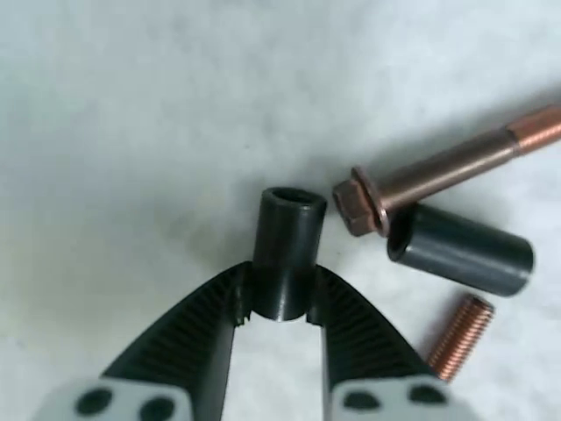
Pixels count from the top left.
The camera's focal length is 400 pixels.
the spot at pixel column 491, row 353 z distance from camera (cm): 13.7
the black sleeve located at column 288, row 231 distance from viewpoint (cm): 10.7
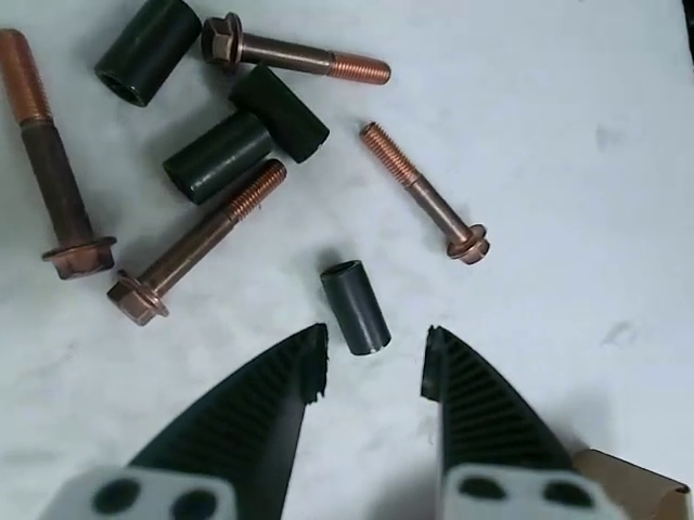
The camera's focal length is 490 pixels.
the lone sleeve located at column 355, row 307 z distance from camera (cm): 18.4
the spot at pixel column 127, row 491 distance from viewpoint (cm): 7.4
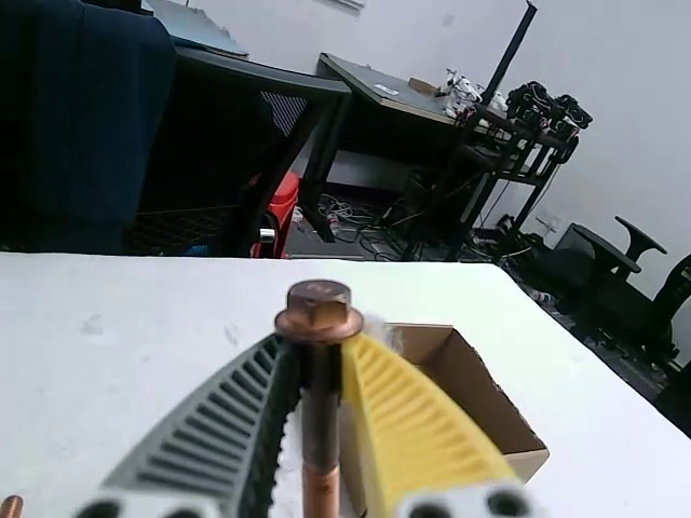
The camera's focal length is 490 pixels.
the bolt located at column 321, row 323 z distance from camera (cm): 10.8
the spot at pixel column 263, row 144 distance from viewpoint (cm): 55.0
